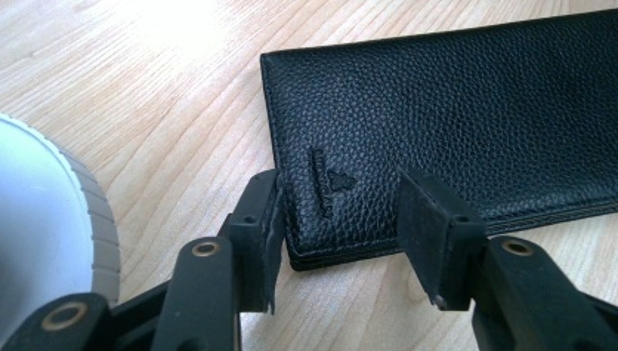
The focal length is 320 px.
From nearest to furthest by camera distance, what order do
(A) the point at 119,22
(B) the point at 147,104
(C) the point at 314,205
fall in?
1. (C) the point at 314,205
2. (B) the point at 147,104
3. (A) the point at 119,22

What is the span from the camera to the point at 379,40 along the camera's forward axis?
0.137 meters

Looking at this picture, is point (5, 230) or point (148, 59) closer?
point (5, 230)

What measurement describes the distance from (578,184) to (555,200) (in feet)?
0.034

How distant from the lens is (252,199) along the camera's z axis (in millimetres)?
82

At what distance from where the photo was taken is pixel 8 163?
4.76 inches

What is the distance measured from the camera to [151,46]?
165mm

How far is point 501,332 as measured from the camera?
0.063m

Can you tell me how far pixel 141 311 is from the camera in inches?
2.53

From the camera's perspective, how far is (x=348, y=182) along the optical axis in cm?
9.9

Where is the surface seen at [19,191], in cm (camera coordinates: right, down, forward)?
(-10.6, 0.6, 11.6)

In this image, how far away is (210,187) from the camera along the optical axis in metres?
0.132

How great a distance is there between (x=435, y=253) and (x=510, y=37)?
0.371 feet

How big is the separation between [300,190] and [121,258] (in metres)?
0.076

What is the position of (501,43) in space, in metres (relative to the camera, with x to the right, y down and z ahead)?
(0.081, -0.055, 0.134)

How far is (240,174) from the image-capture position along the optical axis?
13.5 centimetres

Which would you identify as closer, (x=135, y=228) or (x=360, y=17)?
(x=135, y=228)

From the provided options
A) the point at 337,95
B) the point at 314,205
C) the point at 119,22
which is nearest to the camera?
the point at 314,205

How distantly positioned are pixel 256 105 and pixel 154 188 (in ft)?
0.188

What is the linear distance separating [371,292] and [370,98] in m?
0.070

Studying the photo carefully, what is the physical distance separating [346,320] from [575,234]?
0.096 metres

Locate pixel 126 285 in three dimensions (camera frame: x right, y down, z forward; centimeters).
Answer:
(-6.7, 4.0, 11.6)

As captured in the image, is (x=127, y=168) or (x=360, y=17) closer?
(x=127, y=168)
